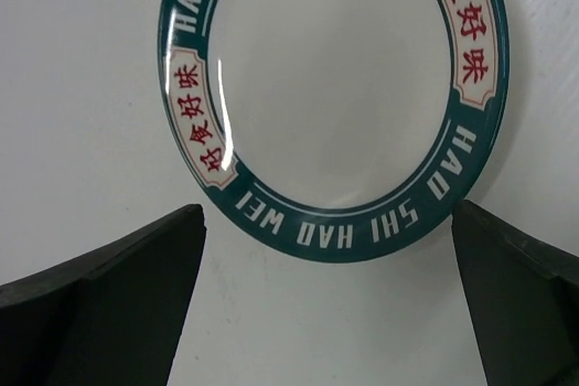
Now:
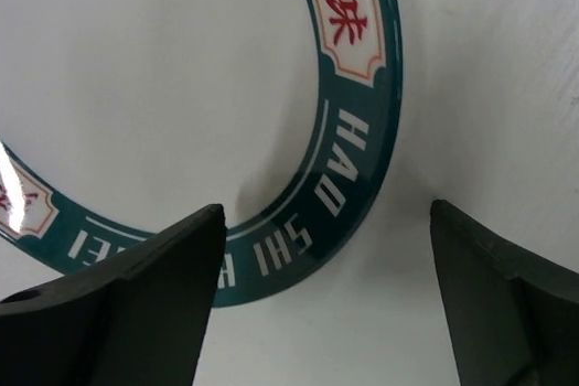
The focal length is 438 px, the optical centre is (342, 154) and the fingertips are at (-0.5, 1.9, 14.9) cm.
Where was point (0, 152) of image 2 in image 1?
[225, 125]
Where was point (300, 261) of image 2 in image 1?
[405, 233]
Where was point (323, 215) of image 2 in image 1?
[430, 199]
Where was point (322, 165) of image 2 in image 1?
[436, 165]
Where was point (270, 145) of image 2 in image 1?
[403, 147]
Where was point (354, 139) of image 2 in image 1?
[464, 146]
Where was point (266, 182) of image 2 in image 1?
[392, 173]
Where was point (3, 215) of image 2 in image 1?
[204, 169]
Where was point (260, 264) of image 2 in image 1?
[374, 233]
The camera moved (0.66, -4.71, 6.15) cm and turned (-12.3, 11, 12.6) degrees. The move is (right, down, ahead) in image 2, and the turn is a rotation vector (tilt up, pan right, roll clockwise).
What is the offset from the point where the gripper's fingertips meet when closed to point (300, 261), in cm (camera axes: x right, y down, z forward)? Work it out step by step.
In image 1: (405, 233)
Lens distortion: small
Corrected for the turn = (405, 233) rotated by (12.3, -11, -12.6) degrees = (326, 132)
Shift in y = 132 - 261 = -129 px
Pixels from centre = 132 - 154 = -22 px
Depth = (focal length × move down - pixels from centre × move ahead) / shift = (438 × (-4.71) - (-22) × 6.15) / (-129) = (-2062.98 - (-135.3)) / (-129) = -1927.68 / (-129) = 14.9 cm
Right of the camera = (x - centre x) × depth / focal length = (300 - 342) × 14.9 / 438 = -1.4 cm
Down from the camera = (y - centre y) × depth / focal length = (261 - 154) × 14.9 / 438 = 3.6 cm
Offset = (right, down, depth) - fingertips = (-1.4, 3.6, 14.9) - (-0.5, 1.9, 14.9) = (-0.9, 1.7, 0.0) cm
If I closed now, would that point be between the fingertips? maybe
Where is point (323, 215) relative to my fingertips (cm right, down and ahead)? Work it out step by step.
In image 1: (430, 199)
Lens distortion: small
Corrected for the turn = (430, 199) rotated by (12.3, -11, -12.6) degrees = (343, 94)
Shift in y = 94 - 215 = -121 px
Pixels from centre = 94 - 154 = -60 px
Depth = (focal length × move down - pixels from centre × move ahead) / shift = (438 × (-4.71) - (-60) × 6.15) / (-121) = (-2062.98 - (-369)) / (-121) = -1693.98 / (-121) = 14.0 cm
Right of the camera = (x - centre x) × depth / focal length = (323 - 342) × 14.0 / 438 = -0.6 cm
Down from the camera = (y - centre y) × depth / focal length = (215 - 154) × 14.0 / 438 = 1.9 cm
Offset = (right, down, depth) - fingertips = (-0.6, 1.9, 14.0) - (-0.5, 1.9, 14.9) = (-0.1, 0.0, -0.9) cm
If I closed now, would that point be between the fingertips? yes
